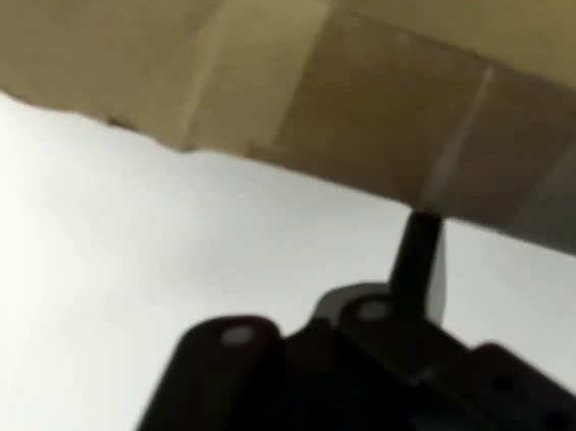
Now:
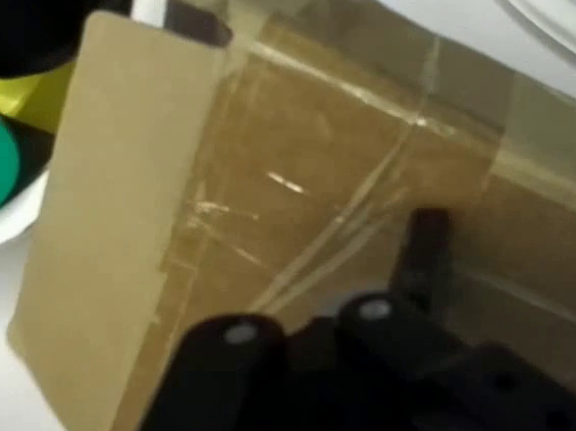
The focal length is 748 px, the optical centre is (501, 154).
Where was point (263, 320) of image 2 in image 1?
on the gripper
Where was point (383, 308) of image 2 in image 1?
on the gripper
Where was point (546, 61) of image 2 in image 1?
out of view
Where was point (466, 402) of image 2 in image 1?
on the gripper
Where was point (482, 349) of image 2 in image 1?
on the gripper
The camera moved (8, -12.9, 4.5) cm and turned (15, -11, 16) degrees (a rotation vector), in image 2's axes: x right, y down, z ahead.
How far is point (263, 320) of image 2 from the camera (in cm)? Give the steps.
Match in image 1: it moves with the camera, so can't triangulate
Depth ≈ 11.2 cm
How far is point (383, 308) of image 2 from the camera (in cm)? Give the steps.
Match in image 1: it moves with the camera, so can't triangulate
Depth ≈ 11.6 cm
